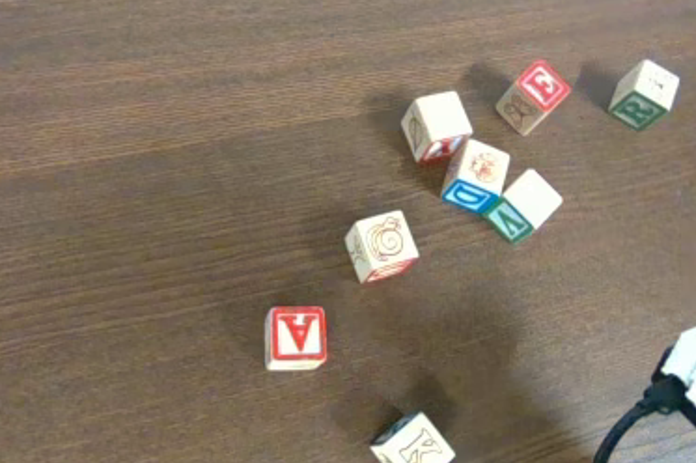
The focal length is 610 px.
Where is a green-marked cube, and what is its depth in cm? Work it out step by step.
Location: (644, 96)
Edge pixels: (621, 80), (666, 110)
Apparent size = sqrt((666 - 621)**2 + (110 - 80)**2) = 54 px
Physical size ~ 3.9 cm
Distance from the camera = focal length * physical size / apparent size = 610 * 3.9 / 54 = 44.1 cm
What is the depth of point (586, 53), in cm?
46.0
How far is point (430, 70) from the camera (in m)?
0.427
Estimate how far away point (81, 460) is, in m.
0.320
